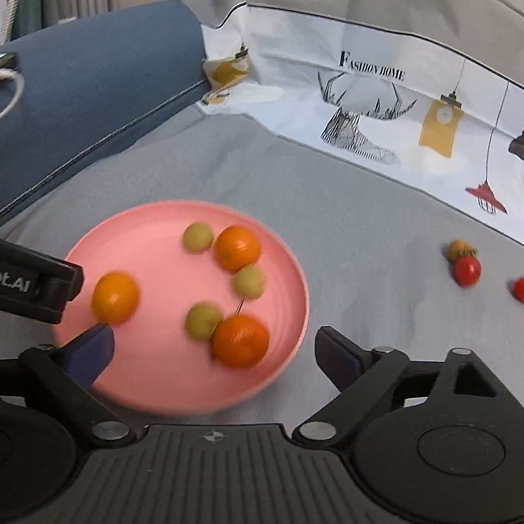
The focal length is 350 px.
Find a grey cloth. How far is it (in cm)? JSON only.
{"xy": [365, 238], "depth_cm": 34.2}
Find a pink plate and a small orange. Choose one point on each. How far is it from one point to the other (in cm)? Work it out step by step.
Pink plate: at (160, 371), depth ~ 23.3 cm
Small orange: at (115, 301), depth ~ 24.3 cm
Gap in the image plane ~ 5.8 cm
Depth gap = 24.3 - 23.3 = 1.0 cm
Straight-line distance = sqrt(gap in the image plane**2 + depth gap**2) = sqrt(5.8**2 + 1.0**2) = 5.9 cm
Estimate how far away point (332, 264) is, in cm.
31.7
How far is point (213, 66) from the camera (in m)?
0.53
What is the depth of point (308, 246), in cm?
33.1
